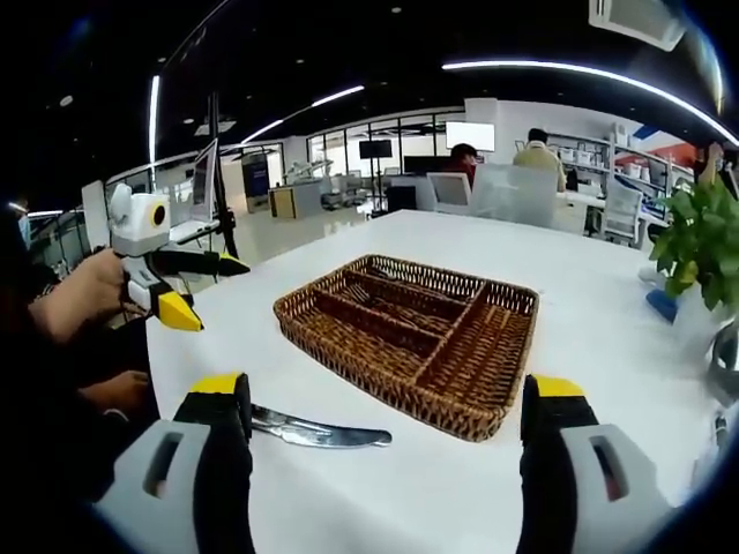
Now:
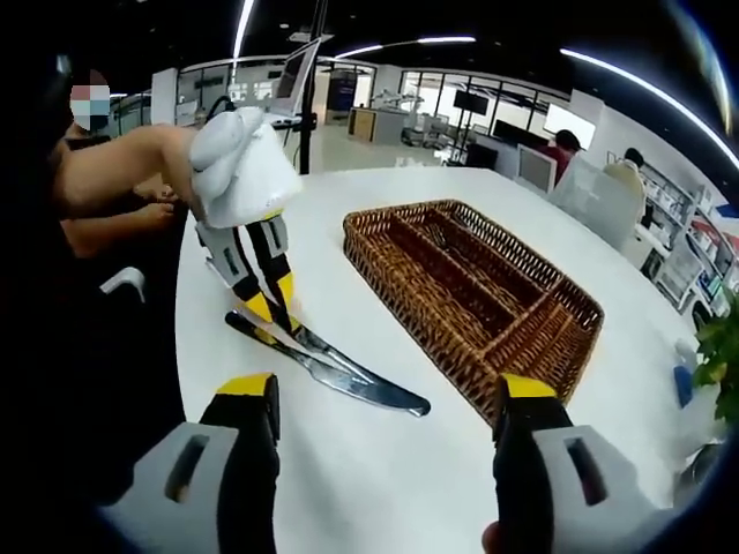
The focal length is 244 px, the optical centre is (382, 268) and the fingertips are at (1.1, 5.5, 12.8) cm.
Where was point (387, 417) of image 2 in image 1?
[355, 455]
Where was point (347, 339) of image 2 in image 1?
[303, 406]
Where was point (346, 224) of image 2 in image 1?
[276, 311]
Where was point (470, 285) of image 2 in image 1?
[393, 327]
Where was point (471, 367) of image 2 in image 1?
[408, 394]
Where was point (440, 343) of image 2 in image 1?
[378, 383]
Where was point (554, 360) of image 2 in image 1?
[502, 357]
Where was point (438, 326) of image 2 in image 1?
[369, 370]
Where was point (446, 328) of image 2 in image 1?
[375, 370]
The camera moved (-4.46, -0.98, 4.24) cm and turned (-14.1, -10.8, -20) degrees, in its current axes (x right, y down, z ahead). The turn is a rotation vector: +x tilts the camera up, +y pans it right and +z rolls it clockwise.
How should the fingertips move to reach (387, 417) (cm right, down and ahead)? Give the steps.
Same point in image 1: (355, 455)
Lens distortion: too large to triangulate
Depth by eye ~ 18.0 cm
Right of the camera ~ 0.4 cm
Down from the camera ~ 12.7 cm
From the fingertips = (right, down, depth) - fingertips = (0.4, 12.7, 18.0) - (1.1, 5.5, 12.8) = (-0.7, 7.2, 5.2) cm
Would the fingertips close on that exact spot? no
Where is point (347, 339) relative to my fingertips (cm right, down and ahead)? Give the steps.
Same point in image 1: (303, 406)
Lens distortion: too large to triangulate
Depth by eye ~ 24.0 cm
Right of the camera ~ -3.6 cm
Down from the camera ~ 7.3 cm
From the fingertips = (right, down, depth) - fingertips = (-3.6, 7.3, 24.0) - (1.1, 5.5, 12.8) = (-4.7, 1.8, 11.2) cm
Would the fingertips close on that exact spot? no
